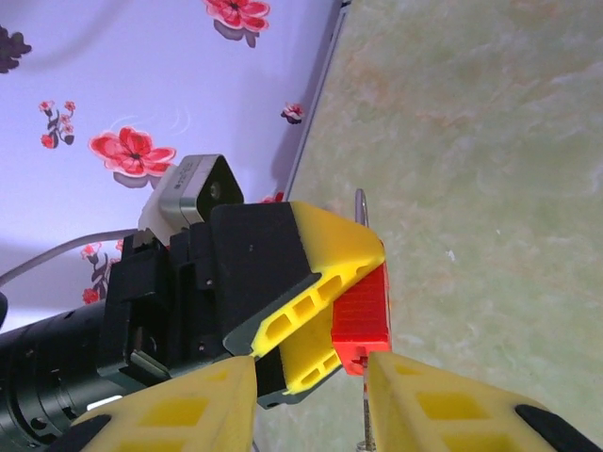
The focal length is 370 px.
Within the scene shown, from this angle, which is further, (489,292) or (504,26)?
(504,26)

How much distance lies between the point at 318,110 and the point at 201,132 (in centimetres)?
19.2

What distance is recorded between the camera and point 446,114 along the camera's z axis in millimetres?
363

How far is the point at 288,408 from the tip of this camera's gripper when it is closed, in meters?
0.438

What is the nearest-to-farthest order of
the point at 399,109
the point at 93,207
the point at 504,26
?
the point at 504,26 → the point at 399,109 → the point at 93,207

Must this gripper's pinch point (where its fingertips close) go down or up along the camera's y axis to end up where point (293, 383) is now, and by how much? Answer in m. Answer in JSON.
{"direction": "down", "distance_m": 0.033}

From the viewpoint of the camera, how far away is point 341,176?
48.3 cm

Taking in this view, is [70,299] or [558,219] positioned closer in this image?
[558,219]

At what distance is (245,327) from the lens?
11.6cm

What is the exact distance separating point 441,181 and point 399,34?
0.213m

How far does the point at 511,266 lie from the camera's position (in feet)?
0.931

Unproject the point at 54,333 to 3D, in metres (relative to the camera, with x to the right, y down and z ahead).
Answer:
(-0.102, 0.044, 0.149)

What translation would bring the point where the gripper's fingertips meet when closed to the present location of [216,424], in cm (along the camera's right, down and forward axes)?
(-1.6, -0.3, -3.2)

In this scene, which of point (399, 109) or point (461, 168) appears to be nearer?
point (461, 168)

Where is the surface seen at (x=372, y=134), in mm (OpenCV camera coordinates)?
(84, -113, 450)

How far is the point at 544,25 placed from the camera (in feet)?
0.980

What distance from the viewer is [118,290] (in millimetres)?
125

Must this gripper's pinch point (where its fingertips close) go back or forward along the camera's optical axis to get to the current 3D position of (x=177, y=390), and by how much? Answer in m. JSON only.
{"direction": "back", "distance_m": 0.020}

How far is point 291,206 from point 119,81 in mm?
496

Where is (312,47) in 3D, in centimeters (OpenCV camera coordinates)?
(1.4, -31.5, 64.2)

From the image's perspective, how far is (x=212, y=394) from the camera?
71 millimetres

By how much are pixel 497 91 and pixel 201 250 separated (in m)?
0.305

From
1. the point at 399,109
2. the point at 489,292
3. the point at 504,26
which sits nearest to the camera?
the point at 489,292

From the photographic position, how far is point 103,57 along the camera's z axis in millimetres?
500

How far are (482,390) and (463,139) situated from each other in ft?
1.039

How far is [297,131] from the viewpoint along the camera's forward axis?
671 mm

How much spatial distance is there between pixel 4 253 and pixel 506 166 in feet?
2.047
